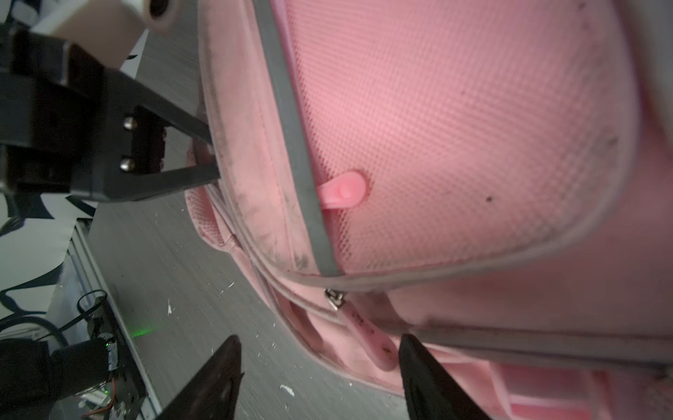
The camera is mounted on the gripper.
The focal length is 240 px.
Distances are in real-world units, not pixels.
From the spot at column 546, row 84 to the spot at column 116, row 333 it is fifty-five centimetres.
As far as I can tell, the spot at column 116, row 333 is thirty-eight centimetres from the camera.
Measured in 3D, the distance from the spot at column 46, row 359 to the spot at column 346, row 54 is forty-eight centimetres.
The actual distance between the spot at column 421, row 322 and the spot at column 443, row 184 is close to six centimetres.
In the depth comparison of the spot at column 46, row 359 and the spot at column 421, row 322, the closer one is the spot at column 421, row 322.
